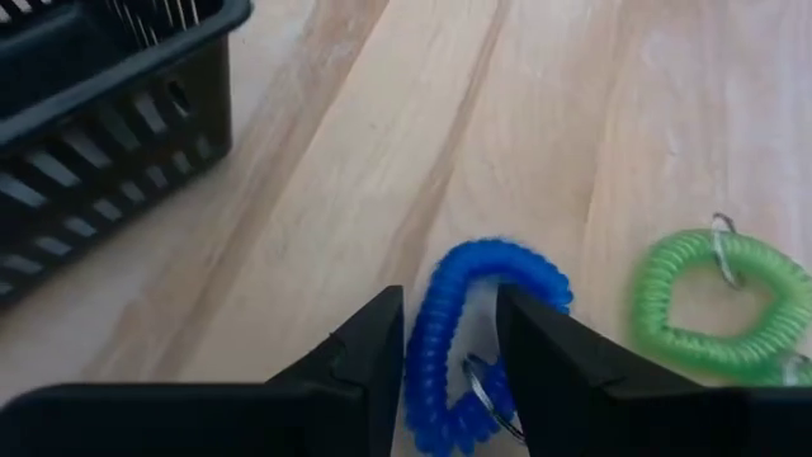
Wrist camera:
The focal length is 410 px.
Along the direction of approach, how far does the green spring keychain at (717, 302) lie ahead of the tips? I need it in centimeters. Digits only.

0.8

how much left or right till im lined up with the black basket at (103, 89)
I need it in centimeters. Digits only. Positive means right.

-6.6

Shift the hand to face the green spring keychain at (717, 302): how much over and up or down? I need it in centimeters. Digits only. Positive means right and up.

+8.0, -0.6

How far is the blue spring keychain at (476, 333) from where the fingertips are? I need it in centimeters. Digits only.

1.2

Should the arm shift up or down, in the image from its camera, to be aimed at the black basket at (103, 89)?

up

